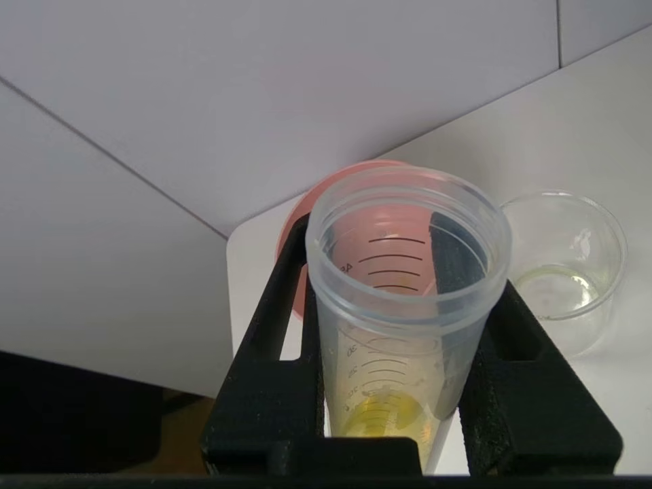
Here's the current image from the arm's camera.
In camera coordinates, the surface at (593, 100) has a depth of 38 centimeters.
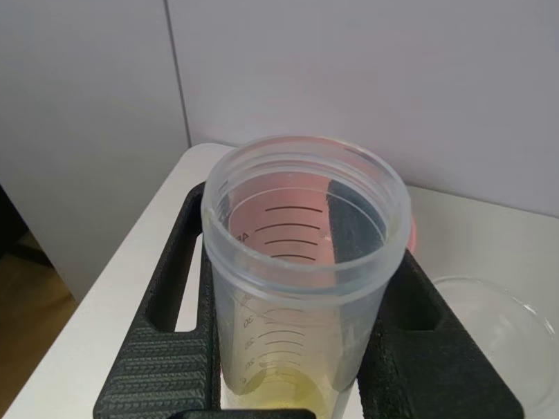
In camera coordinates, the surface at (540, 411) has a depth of 33 centimeters.
